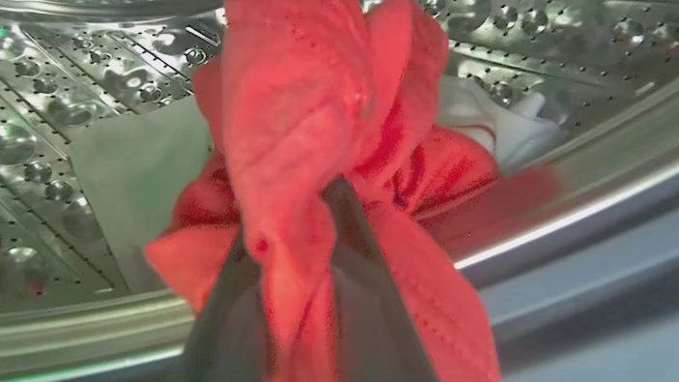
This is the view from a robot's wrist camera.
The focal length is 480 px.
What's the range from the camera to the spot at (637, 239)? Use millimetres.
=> From the lens, the spot at (637, 239) is about 143 mm away.
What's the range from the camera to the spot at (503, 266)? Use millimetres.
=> From the lens, the spot at (503, 266) is about 153 mm away.
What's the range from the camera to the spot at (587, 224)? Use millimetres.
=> From the lens, the spot at (587, 224) is about 148 mm away.
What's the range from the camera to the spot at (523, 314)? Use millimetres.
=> From the lens, the spot at (523, 314) is about 149 mm away.
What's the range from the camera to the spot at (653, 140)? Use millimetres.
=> From the lens, the spot at (653, 140) is about 147 mm away.
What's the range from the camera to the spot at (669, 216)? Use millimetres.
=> From the lens, the spot at (669, 216) is about 140 mm away.
